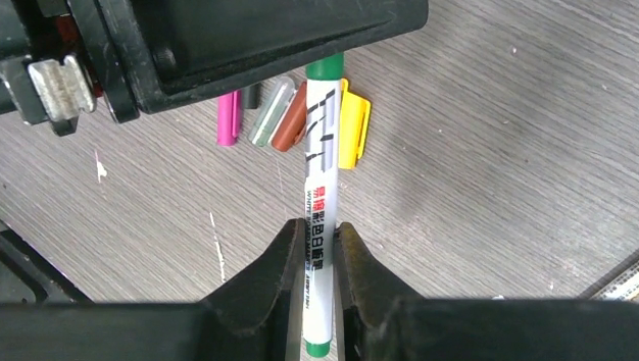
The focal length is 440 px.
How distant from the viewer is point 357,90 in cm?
24.5

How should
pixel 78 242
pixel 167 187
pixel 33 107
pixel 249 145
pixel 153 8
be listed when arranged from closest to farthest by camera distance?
pixel 33 107 < pixel 153 8 < pixel 249 145 < pixel 167 187 < pixel 78 242

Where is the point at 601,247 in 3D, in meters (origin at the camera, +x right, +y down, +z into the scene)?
(0.139, 0.033, 0.213)

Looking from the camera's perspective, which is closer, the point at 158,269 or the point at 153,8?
the point at 153,8

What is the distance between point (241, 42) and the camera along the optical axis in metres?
0.103

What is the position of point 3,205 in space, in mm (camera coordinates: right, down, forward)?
(-261, 21, 365)

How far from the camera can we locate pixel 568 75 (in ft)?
0.680

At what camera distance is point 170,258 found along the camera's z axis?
1.018 ft

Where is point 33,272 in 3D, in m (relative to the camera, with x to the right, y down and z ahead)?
(-0.233, 0.075, 0.360)

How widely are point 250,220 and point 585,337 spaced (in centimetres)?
25.8

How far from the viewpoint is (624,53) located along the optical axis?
0.649ft

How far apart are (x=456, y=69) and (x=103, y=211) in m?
0.263

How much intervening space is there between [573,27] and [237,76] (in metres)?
0.180

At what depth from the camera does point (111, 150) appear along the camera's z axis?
31.5cm

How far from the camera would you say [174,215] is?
0.996 ft

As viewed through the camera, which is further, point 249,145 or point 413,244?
point 249,145

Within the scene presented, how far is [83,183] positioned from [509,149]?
294mm

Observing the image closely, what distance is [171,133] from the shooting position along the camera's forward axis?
0.294 metres

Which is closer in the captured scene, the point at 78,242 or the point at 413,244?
the point at 413,244

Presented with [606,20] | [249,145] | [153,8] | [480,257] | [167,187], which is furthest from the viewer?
[167,187]

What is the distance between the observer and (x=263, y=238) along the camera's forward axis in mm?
281

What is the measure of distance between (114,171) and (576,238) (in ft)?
0.964
